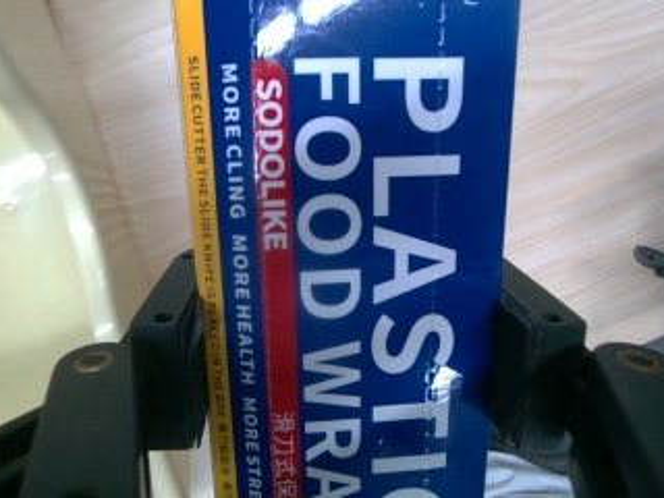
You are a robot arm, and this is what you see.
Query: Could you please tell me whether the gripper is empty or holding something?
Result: The gripper is holding something between its two black jaws.
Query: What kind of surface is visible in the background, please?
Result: A light wood-grain surface
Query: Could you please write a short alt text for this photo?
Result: A robot gripper holds a blue box of Sodolike plastic food wrap above a light wooden surface.
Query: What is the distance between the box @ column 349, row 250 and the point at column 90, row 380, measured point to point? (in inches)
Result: 1.8 inches
